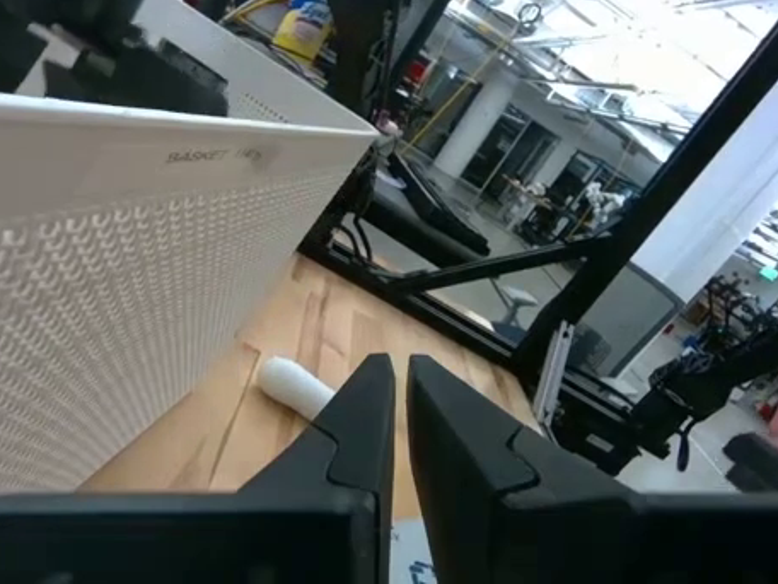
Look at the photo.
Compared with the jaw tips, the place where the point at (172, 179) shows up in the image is higher.
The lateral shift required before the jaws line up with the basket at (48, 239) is 71 millimetres to the left.
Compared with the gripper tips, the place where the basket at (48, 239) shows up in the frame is higher.
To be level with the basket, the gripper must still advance 11 millimetres.
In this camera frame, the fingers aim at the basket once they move up.
